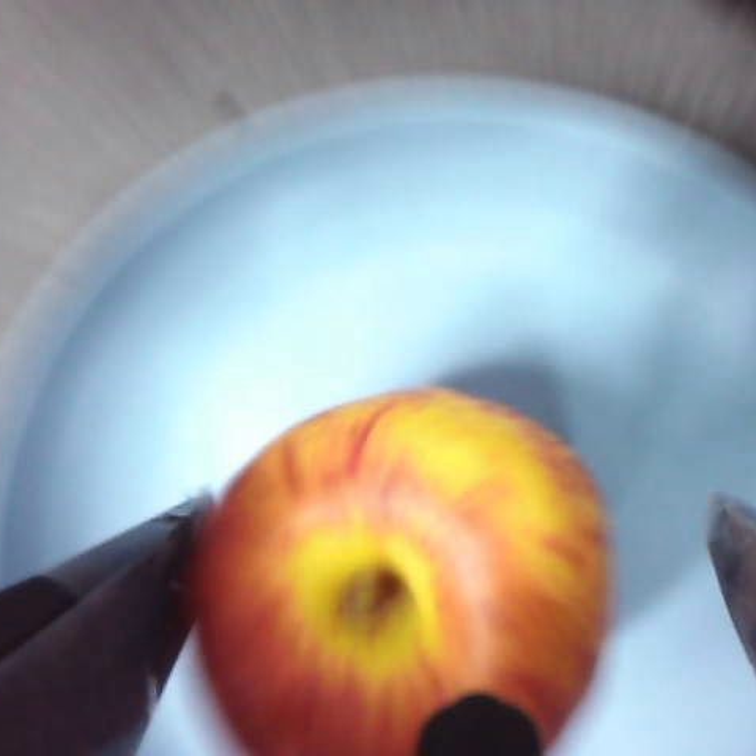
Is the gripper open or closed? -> The gripper is open, with its two fingers spread apart.
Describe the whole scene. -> A red and yellow apple sits on a round, pale bluish-white dish, with the dark fingers of a gripper on either side of it. The dish rests on a greyish-brown surface. The picture is somewhat blurry, and a dark rounded shape covers part of the apple at the bottom edge.
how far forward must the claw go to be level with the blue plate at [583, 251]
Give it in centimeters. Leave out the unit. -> 4.7
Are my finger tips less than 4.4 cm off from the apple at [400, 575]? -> Yes.
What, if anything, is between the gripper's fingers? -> A red and yellow apple
